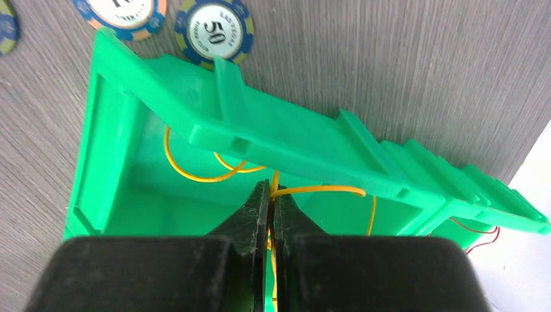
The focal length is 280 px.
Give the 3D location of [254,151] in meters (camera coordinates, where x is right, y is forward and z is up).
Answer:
(-0.008, 0.102, 0.002)

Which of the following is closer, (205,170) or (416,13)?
(416,13)

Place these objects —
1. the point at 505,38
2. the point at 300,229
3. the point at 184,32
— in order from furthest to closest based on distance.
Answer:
1. the point at 505,38
2. the point at 184,32
3. the point at 300,229

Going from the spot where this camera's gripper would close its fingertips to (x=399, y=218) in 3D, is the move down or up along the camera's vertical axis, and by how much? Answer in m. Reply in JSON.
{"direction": "down", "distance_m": 0.019}

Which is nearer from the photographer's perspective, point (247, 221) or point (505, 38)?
point (247, 221)

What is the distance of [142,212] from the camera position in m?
0.186

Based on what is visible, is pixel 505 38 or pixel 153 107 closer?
pixel 153 107

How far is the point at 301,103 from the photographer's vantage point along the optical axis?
0.187 metres

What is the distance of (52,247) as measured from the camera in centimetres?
21.8

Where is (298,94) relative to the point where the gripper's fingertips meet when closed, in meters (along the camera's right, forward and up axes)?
(0.017, 0.033, 0.057)

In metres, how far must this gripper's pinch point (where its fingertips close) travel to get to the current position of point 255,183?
0.071

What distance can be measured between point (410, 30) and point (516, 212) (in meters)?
0.156

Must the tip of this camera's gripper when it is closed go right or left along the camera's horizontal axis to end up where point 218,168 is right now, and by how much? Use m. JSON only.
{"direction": "left", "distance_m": 0.039}

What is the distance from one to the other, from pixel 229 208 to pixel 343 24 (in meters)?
0.154

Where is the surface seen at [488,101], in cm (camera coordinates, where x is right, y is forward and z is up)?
(17.2, 22.6, 4.5)

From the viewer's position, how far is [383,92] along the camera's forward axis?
7.75 inches

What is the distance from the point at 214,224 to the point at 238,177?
0.127 ft

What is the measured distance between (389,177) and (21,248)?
26.6cm

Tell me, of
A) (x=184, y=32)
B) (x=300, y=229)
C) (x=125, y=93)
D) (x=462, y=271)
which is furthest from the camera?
(x=184, y=32)

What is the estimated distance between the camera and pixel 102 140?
12.9 cm

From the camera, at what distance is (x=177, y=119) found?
0.312ft

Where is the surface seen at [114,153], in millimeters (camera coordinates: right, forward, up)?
(-75, 129, 2)

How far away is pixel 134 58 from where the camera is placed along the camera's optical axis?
0.339ft

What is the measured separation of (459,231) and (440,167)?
14.8 centimetres

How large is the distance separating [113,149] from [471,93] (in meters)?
0.247

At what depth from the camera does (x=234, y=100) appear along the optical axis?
117mm

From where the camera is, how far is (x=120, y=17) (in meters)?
0.131
